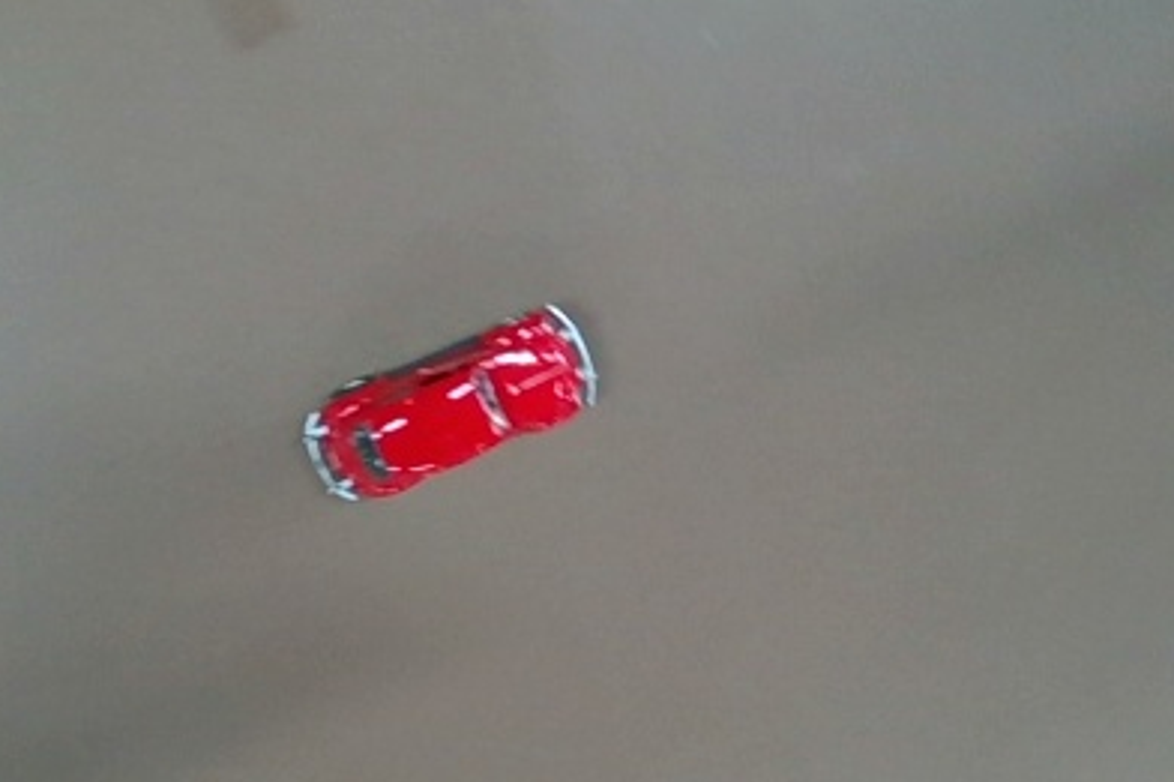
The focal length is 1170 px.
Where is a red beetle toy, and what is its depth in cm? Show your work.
Position in the image: (393, 429)
Endpoints: (312, 465), (584, 347)
Span in the image = sqrt((584 - 312)^2 + (465 - 347)^2) = 296 px
Real span: about 11.9 cm
Distance = focal length * real span / span in the image = 1170 * 11.9 / 296 = 47.0 cm
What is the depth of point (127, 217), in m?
0.45
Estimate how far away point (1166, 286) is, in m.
0.48
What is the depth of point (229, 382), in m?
0.47
